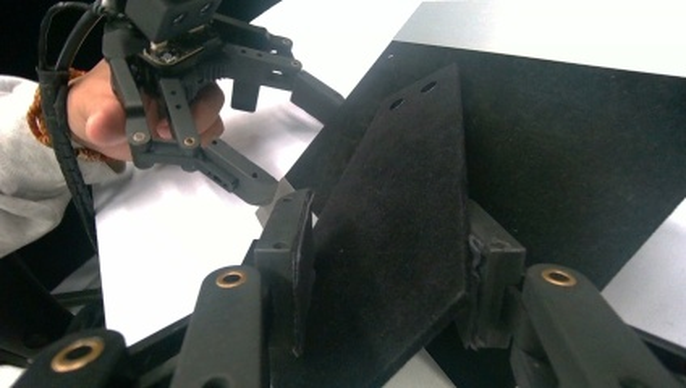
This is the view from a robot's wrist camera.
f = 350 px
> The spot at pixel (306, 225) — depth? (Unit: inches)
Approximately 3.4 in.
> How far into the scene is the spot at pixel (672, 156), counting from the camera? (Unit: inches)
Approximately 3.0 in.
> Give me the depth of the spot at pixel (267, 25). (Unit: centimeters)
Approximately 43.1 cm.
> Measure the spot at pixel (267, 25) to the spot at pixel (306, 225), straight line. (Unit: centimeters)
Approximately 41.5 cm.
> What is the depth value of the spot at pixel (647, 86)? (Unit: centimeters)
Approximately 8.4 cm.
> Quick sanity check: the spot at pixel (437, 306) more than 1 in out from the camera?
Yes.
